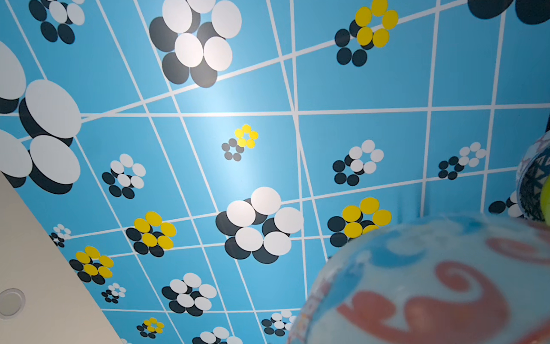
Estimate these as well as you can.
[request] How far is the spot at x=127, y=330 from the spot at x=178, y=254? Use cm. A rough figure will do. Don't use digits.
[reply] thirty-two centimetres
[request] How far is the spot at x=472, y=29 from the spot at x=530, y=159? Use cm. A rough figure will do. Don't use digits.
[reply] nineteen centimetres
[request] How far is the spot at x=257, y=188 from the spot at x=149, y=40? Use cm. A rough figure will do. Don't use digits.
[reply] twenty-six centimetres
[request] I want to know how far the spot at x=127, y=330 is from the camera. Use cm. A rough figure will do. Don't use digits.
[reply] seventy-one centimetres
